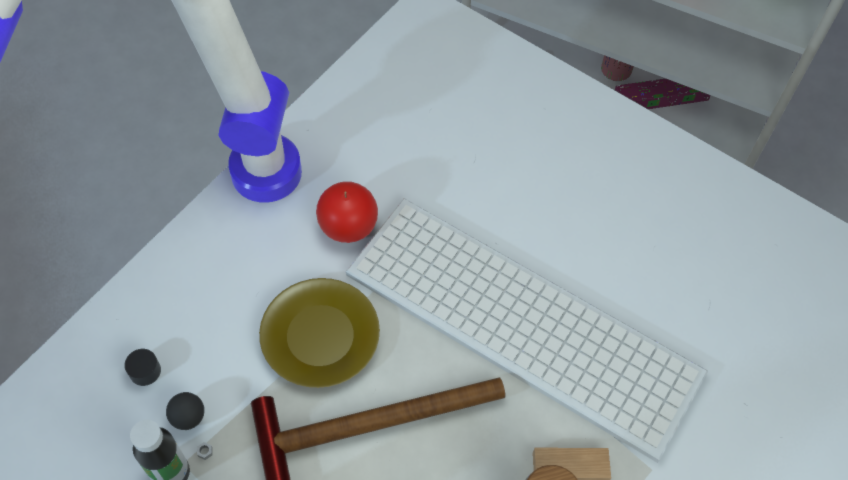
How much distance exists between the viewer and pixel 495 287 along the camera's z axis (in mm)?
1228

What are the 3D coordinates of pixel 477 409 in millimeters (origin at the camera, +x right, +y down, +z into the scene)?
(62, 198, 1167)

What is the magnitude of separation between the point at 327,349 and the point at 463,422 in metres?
0.18

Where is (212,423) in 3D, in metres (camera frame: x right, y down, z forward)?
(-0.244, 0.211, 1.151)

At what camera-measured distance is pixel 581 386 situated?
1.17m

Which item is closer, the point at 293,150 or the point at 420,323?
the point at 420,323

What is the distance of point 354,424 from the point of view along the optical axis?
3.701 ft

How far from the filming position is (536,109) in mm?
1387

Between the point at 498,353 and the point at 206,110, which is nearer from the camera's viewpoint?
the point at 498,353

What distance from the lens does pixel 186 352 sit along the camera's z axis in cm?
119.5

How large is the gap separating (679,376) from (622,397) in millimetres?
76

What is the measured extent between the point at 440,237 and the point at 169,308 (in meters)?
0.35

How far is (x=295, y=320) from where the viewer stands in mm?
1214

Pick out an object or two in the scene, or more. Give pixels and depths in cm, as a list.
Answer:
- bottle (158, 452): 102.3 cm
- cap (142, 367): 115.8 cm

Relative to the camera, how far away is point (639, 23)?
77.64 inches

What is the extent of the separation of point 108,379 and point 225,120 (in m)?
0.33

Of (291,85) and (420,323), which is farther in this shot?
(291,85)

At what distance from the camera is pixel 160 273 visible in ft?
4.09
